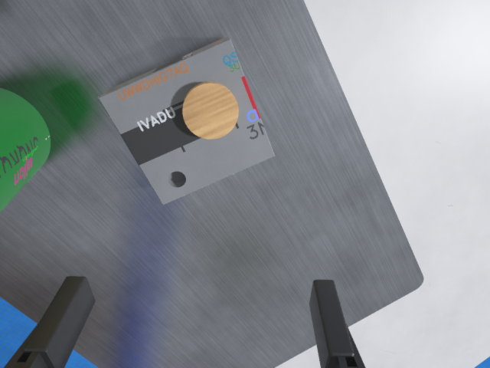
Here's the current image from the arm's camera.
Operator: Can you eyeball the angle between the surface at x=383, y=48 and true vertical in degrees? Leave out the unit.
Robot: 90
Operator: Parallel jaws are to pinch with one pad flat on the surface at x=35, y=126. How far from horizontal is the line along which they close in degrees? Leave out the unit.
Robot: 3
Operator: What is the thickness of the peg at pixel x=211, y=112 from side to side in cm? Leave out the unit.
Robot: 3
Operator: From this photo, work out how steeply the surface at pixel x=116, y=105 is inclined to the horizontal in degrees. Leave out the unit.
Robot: 0
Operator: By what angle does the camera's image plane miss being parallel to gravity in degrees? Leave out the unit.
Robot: 64
